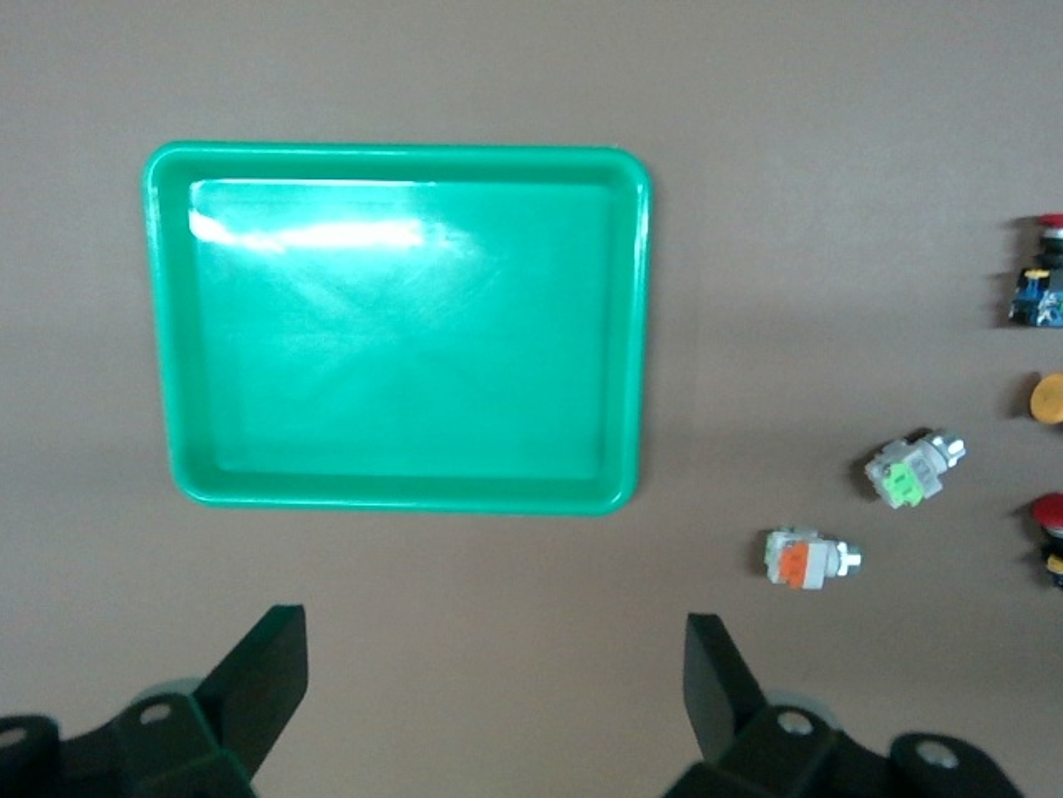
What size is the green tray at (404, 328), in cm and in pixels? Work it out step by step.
Physical size ≈ 33.3 cm
Edge pixels: (158, 325), (643, 331)
Apparent size = √((643 − 158)² + (331 − 325)²) = 485 px
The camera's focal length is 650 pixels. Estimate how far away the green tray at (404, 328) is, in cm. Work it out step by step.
Distance from the camera = focal length × physical size / apparent size = 650 × 33.3 / 485 = 44.6 cm
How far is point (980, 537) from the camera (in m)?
0.501
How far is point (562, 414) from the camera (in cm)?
47.7
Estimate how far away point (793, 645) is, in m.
0.520
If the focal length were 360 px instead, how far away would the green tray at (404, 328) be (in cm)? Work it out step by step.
Distance from the camera = focal length × physical size / apparent size = 360 × 33.3 / 485 = 24.7 cm
